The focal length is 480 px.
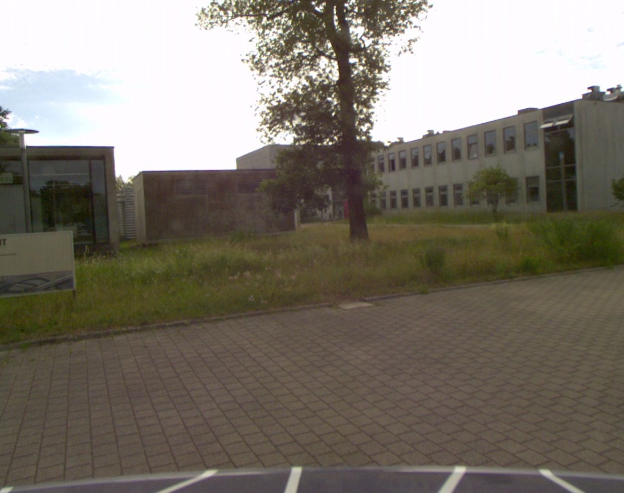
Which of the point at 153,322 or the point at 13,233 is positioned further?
the point at 13,233

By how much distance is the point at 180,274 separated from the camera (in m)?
10.5

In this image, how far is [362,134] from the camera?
17.5m

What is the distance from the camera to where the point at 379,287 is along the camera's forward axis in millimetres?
8681

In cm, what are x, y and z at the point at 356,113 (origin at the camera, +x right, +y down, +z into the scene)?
(141, -423, 1529)

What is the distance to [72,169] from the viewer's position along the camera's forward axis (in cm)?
2271

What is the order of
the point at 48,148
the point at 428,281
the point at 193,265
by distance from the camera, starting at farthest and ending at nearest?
the point at 48,148 > the point at 193,265 > the point at 428,281

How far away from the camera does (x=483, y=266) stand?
9.63 m

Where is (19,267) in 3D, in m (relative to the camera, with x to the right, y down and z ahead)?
(-4.63, 0.32, 7.53)

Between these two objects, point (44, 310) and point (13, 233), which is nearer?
point (44, 310)

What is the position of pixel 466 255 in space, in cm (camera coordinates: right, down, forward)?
(395, 21, 1260)

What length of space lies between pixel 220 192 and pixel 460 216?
1874 centimetres

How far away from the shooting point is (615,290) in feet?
28.2

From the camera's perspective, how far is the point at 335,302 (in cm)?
792

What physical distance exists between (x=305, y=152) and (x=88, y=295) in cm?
944

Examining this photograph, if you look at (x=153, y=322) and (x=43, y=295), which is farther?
(x=43, y=295)

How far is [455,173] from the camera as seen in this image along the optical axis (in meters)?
42.9

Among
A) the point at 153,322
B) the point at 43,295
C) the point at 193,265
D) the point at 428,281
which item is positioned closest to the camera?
the point at 153,322

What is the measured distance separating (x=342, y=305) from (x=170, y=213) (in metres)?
19.7

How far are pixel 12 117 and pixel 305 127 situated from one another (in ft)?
128

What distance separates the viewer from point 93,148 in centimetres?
1929

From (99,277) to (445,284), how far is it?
691 centimetres

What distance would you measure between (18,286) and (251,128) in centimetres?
1099
